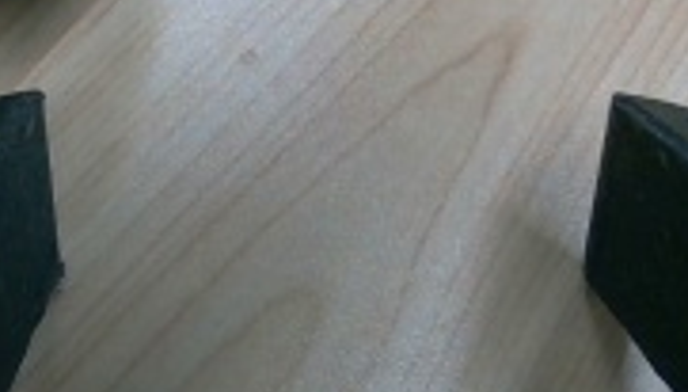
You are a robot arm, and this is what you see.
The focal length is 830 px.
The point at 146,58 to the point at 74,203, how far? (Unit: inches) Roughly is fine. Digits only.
1

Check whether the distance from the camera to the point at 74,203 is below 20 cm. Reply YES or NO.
YES

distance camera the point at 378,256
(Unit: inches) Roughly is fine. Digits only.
4

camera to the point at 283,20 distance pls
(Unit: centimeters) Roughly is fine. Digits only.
12

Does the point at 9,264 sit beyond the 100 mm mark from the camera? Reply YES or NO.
NO

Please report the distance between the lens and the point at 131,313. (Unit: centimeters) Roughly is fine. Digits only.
10

